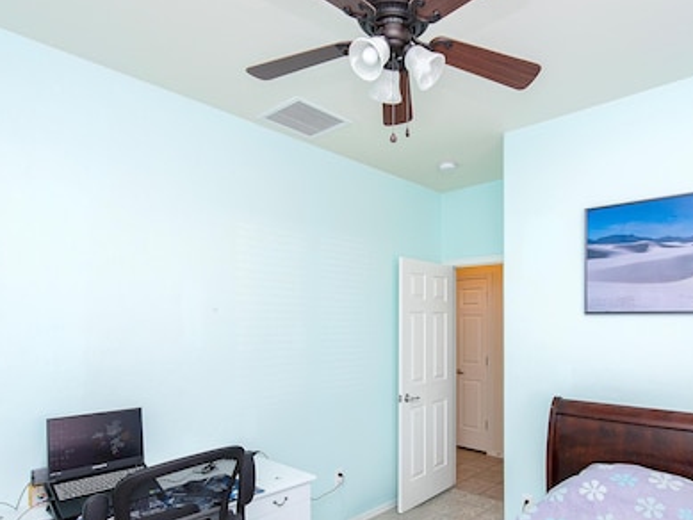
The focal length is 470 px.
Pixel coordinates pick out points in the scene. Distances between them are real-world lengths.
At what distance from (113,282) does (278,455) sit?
1.41 m

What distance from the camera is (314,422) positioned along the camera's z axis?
10.3 ft

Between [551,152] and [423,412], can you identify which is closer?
[551,152]

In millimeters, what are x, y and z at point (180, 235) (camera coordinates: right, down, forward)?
(-871, -115, 2677)

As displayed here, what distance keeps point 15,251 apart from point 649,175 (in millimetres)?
3012

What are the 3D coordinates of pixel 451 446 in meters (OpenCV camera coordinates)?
(0.97, 1.71, 4.03)

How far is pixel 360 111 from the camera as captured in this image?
2.74m

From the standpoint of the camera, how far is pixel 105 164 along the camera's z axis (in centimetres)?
247

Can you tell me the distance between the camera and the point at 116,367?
93.7 inches

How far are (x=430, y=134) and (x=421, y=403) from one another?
2.13m

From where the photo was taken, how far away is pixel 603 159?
2503mm

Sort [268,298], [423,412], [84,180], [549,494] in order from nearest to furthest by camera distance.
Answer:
[549,494] → [84,180] → [268,298] → [423,412]

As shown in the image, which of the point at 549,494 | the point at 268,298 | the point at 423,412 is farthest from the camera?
the point at 423,412

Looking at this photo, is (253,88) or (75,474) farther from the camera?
(253,88)

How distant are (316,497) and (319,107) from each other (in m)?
2.48

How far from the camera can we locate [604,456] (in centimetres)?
206

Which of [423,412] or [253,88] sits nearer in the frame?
[253,88]

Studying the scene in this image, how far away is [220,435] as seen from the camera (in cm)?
268

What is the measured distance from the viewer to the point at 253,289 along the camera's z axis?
2919 mm

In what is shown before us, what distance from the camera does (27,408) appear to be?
213 cm

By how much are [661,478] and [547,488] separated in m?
0.67

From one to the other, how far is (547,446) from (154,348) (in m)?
2.12

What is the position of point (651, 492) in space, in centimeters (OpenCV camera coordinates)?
(121, 92, 163)
